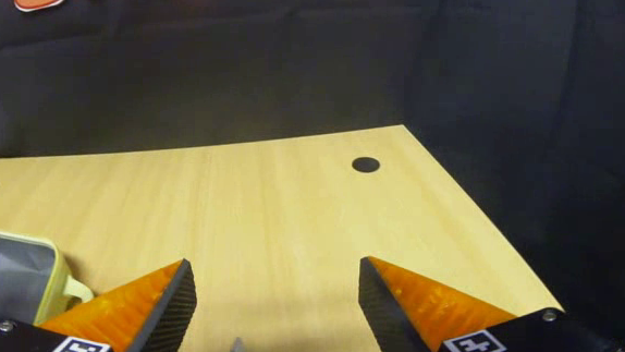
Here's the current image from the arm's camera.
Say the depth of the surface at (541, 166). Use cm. ~70 centimeters
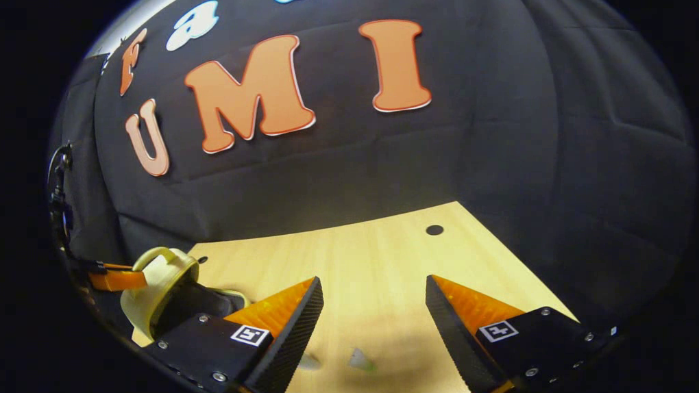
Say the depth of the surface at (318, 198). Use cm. ~71 centimeters
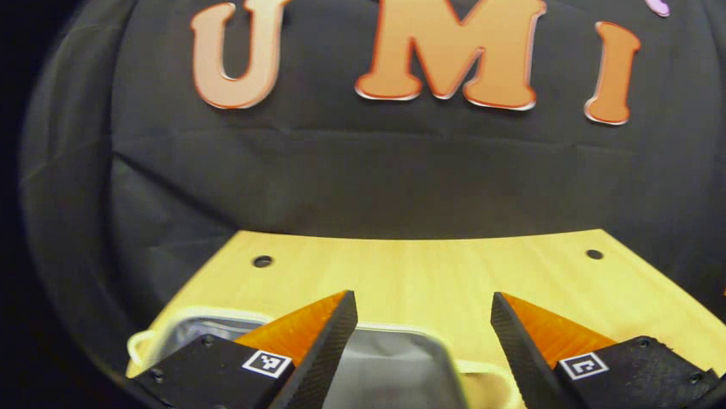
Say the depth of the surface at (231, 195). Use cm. ~72 centimeters
